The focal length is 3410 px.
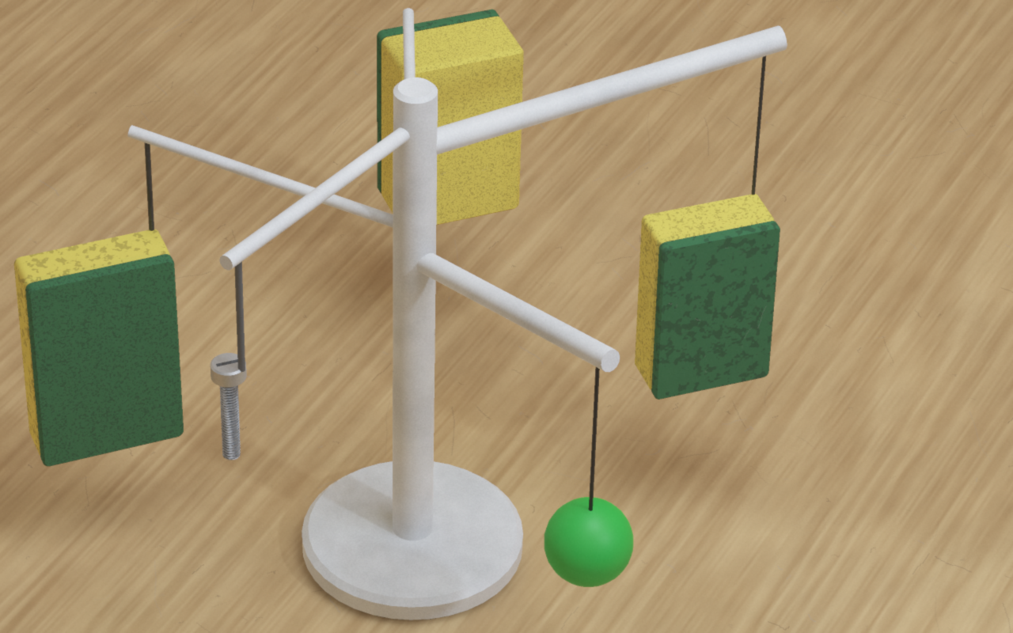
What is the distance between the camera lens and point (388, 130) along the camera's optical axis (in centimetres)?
169.9

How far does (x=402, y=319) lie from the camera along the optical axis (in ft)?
5.078

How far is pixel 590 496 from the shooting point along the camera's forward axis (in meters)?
1.490

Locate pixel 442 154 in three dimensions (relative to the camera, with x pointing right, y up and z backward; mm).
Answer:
(-32, 80, -1693)

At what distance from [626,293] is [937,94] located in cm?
26.8

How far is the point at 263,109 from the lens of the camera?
1.937 m

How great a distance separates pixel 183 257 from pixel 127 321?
0.867 ft

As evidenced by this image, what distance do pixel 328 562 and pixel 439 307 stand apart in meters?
0.223

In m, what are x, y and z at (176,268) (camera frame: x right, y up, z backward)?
(-0.176, 0.026, -1.817)

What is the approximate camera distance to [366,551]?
1.622 metres

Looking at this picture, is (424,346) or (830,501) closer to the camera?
(424,346)

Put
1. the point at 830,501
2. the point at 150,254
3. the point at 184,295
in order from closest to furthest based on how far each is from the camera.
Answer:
the point at 150,254 < the point at 830,501 < the point at 184,295

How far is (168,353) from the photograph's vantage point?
1583 millimetres

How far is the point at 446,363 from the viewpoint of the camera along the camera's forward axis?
1.758 metres

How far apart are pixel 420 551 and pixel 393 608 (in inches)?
1.46

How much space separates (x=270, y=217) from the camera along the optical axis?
6.089ft

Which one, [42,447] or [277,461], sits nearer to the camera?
[42,447]

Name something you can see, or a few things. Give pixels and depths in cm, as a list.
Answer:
- bolt [229,401]: 145.1 cm
- sponge [100,346]: 156.6 cm
